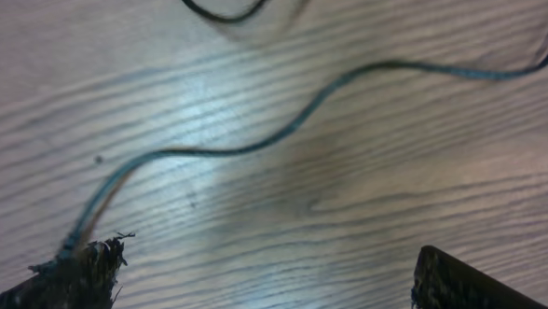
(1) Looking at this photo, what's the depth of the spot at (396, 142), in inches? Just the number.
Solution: 8.4
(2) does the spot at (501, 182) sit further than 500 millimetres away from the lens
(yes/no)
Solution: No.
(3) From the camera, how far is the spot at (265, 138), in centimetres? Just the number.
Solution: 21.0
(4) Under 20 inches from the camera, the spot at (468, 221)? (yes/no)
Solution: Yes.
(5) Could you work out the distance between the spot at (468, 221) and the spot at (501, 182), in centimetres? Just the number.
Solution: 3.7
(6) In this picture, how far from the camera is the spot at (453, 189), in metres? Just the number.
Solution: 0.220
